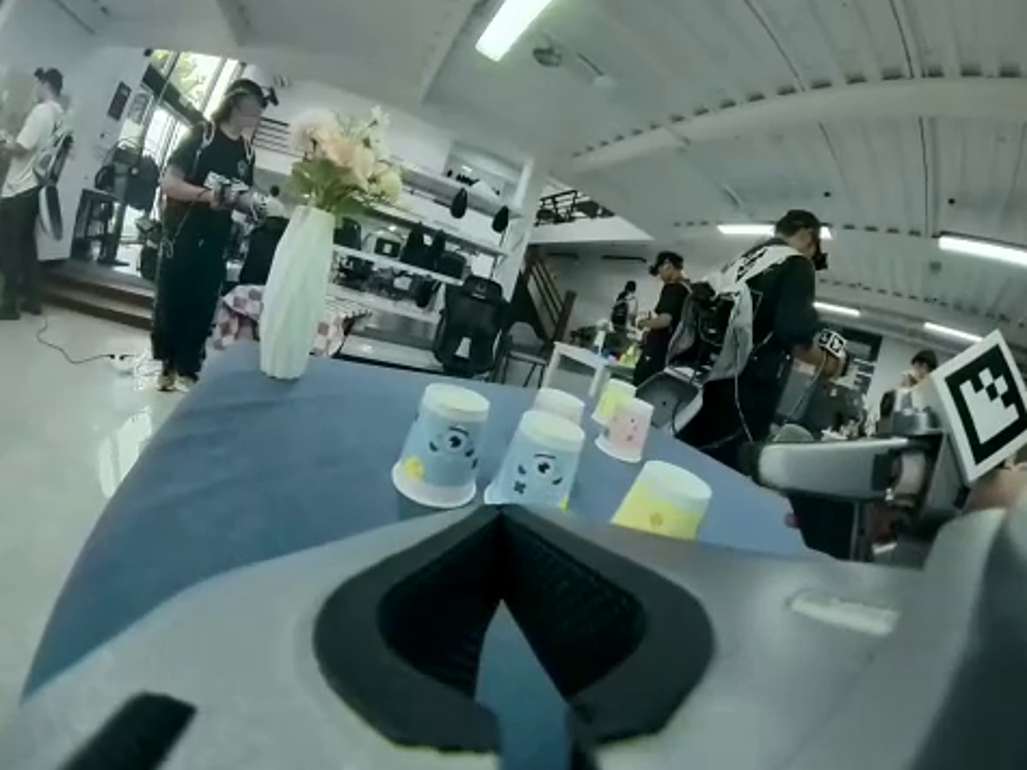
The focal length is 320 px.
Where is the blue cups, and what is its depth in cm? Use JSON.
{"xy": [444, 444], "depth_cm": 24.1}
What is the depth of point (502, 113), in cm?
305.2
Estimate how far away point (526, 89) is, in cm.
251.3
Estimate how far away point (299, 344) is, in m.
0.371
